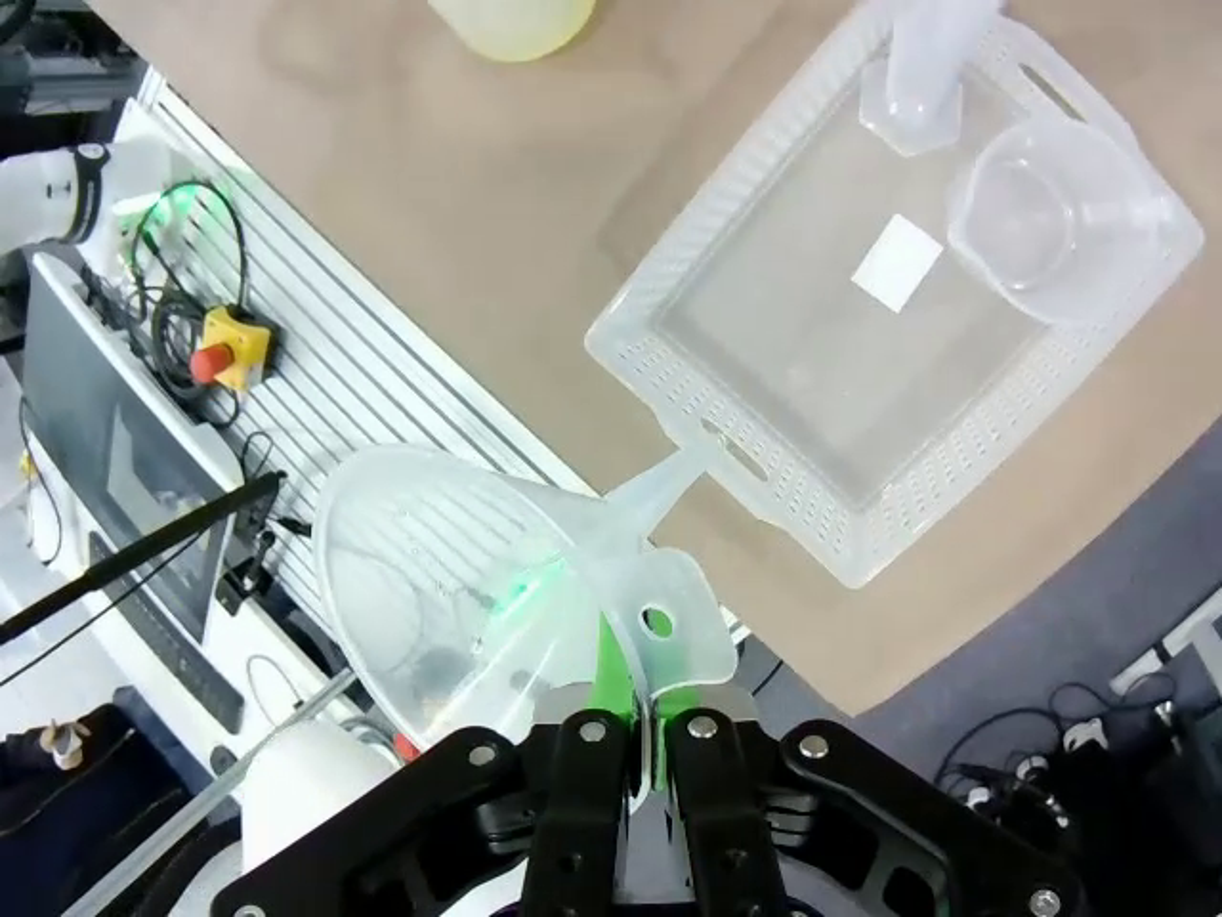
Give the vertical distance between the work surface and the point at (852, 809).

Measured up from the work surface, the point at (852, 809) is at 0.362m.

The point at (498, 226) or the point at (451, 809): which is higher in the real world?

The one that's higher is the point at (451, 809).

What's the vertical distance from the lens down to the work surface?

The lens's height over the work surface is 0.434m.

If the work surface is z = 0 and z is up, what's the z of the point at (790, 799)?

Measured up from the work surface, the point at (790, 799) is at 0.357m.

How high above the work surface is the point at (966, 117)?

The point at (966, 117) is 0.000m above the work surface.

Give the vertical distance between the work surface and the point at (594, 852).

The point at (594, 852) is 0.382m above the work surface.

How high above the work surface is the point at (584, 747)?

Measured up from the work surface, the point at (584, 747) is at 0.362m.

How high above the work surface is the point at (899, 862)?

Measured up from the work surface, the point at (899, 862) is at 0.369m.

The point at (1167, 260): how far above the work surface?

Measured up from the work surface, the point at (1167, 260) is at 0.062m.

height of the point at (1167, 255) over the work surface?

Relative to the work surface, the height of the point at (1167, 255) is 0.061m.

